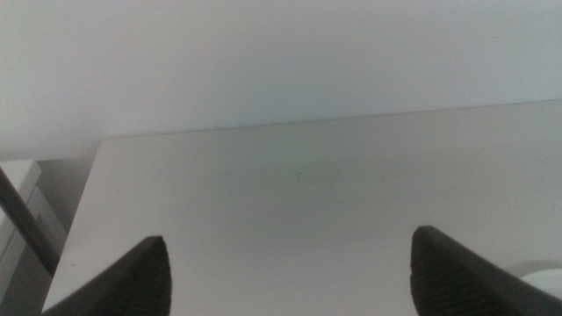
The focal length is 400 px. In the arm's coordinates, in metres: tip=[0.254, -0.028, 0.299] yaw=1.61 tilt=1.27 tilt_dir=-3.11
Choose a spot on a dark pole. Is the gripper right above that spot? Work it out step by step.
Dark pole: pixel (14, 206)
Where the gripper would land: below the image
Gap right in the image: about -0.277 m
Gap up in the image: about 0.219 m
Image right, in the arm's axes = (cos(yaw), sin(yaw)) = (cos(1.61), sin(1.61)) = (-0.039, 0.999)
Image up, in the arm's axes = (-sin(yaw), cos(yaw)) = (-0.999, -0.039)
Move = gap right * image right + gap up * image up = -0.277 * (-0.039, 0.999) + 0.219 * (-0.999, -0.039) = (-0.208, -0.285) m
Target = tip + move = (0.254, -0.028) + (-0.208, -0.285) = (0.046, -0.313) m
Length of the move = sqrt((-0.208)^2 + (-0.285)^2) = 0.353 m
Lined up (within 0.02 m)? 0.353 >= 0.02, so no
